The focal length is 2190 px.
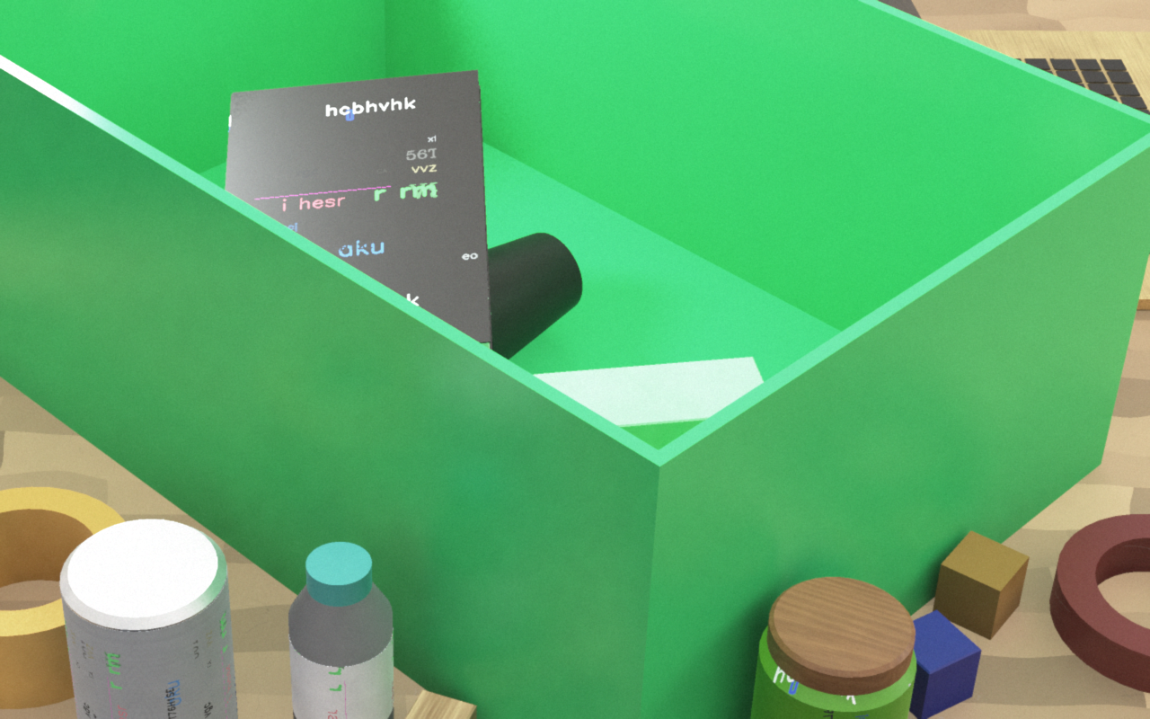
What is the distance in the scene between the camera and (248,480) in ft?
3.666

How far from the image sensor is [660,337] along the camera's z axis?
1.326 meters

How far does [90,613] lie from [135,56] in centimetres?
51.8

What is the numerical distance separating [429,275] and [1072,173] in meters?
0.356

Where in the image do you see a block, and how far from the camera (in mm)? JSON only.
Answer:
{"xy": [980, 584], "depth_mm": 1110}

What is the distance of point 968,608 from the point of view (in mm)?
1122

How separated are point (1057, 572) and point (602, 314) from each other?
344mm

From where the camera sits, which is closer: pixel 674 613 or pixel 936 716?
pixel 674 613

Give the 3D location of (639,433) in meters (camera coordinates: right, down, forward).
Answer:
(0.033, 0.038, 1.134)

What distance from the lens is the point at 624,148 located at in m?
1.409

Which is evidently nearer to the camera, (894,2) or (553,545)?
(553,545)

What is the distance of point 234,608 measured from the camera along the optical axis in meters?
1.121

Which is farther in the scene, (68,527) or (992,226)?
(992,226)

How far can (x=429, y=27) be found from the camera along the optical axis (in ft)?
4.911

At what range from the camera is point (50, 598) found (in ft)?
3.682

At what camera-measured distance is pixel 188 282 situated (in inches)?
42.43

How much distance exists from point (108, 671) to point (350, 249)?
34.7 centimetres

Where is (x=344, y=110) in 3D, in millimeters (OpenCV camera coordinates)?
(-139, -150, 1318)
